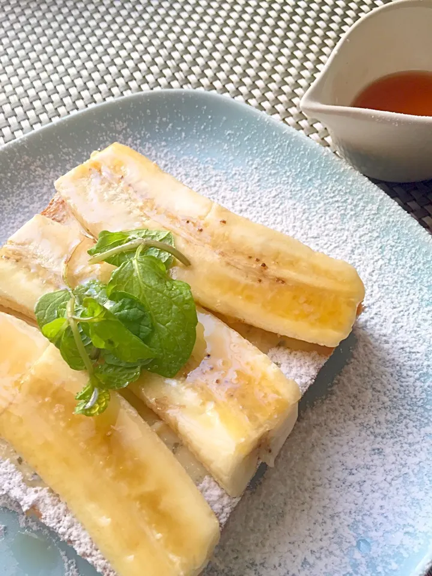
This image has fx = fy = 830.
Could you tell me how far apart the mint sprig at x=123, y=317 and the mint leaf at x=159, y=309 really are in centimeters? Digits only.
1.2
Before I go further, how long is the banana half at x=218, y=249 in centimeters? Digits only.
11.1
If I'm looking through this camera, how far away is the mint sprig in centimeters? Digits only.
25.9
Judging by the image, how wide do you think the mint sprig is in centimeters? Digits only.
4.7
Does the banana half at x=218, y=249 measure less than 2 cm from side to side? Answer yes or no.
no
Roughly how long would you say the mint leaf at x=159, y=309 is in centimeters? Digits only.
3.7
